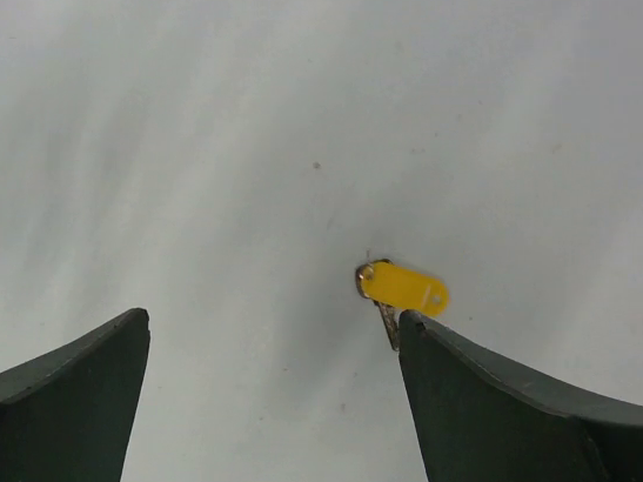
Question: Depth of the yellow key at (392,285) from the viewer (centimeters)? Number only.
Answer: 26.7

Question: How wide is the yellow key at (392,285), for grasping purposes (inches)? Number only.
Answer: 0.9

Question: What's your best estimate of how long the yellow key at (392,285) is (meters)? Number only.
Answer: 0.054

